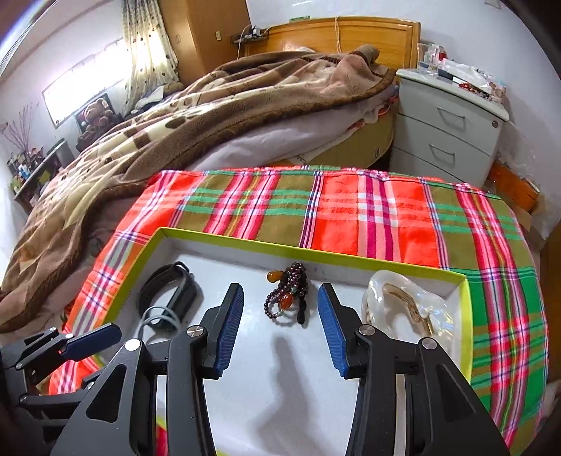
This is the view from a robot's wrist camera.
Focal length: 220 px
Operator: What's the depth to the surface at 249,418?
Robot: 10.6 centimeters.
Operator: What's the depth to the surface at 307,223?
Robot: 20.2 centimeters.
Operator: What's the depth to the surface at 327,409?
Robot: 10.4 centimeters.
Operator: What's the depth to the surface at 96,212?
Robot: 32.1 centimeters.
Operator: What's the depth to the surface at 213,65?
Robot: 129.8 centimeters.
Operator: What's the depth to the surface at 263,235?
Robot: 20.4 centimeters.
